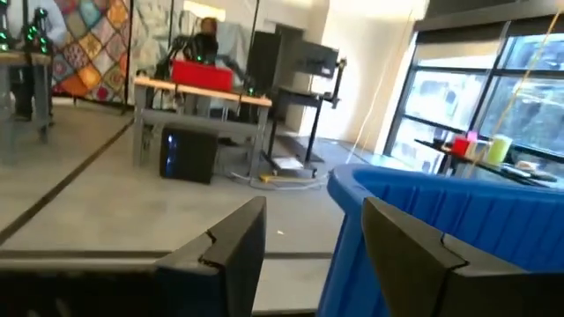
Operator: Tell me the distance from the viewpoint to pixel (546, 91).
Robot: Pixel (546, 91) sits 3.19 m from the camera.
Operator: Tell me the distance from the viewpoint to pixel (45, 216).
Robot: Pixel (45, 216) sits 1.78 m from the camera.
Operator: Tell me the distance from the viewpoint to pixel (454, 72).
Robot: Pixel (454, 72) sits 4.25 m from the camera.
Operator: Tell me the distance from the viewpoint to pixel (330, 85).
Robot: Pixel (330, 85) sits 3.49 m from the camera.
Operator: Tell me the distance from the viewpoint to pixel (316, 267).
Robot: Pixel (316, 267) sits 1.86 m from the camera.
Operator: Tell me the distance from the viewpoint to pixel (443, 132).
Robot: Pixel (443, 132) sits 4.26 m from the camera.
